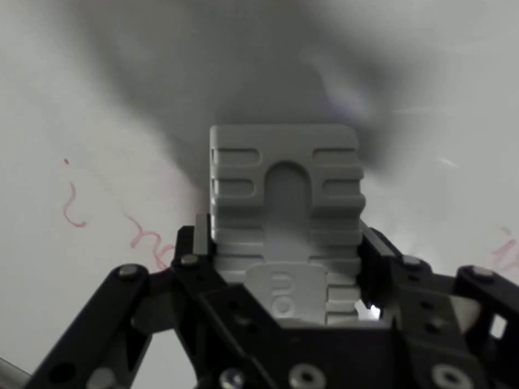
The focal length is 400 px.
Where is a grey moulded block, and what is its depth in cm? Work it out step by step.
Position in the image: (288, 201)
Opposite edges: (211, 223), (360, 223)
Size in the image = 360 − 211 = 149 px
Actual size ≈ 5.5 cm
Distance from the camera = focal length × actual size ÷ size in the image = 400 × 5.5 ÷ 149 = 14.8 cm
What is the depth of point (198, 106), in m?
0.186
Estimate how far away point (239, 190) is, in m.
0.146
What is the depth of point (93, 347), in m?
0.090
